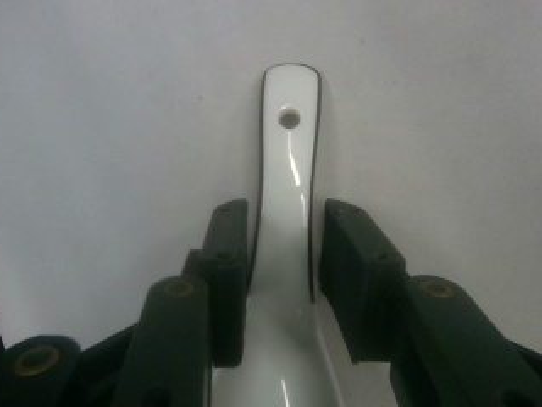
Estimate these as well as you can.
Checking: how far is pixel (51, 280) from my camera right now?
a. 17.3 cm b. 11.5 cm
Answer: b.
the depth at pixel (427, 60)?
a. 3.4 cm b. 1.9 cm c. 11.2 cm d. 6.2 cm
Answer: c.
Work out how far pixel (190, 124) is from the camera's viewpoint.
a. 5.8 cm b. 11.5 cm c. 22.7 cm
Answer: b.
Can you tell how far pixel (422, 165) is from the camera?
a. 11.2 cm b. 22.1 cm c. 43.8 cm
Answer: a.
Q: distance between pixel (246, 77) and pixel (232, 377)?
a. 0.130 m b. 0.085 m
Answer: b.
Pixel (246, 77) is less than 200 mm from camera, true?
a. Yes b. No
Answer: a.
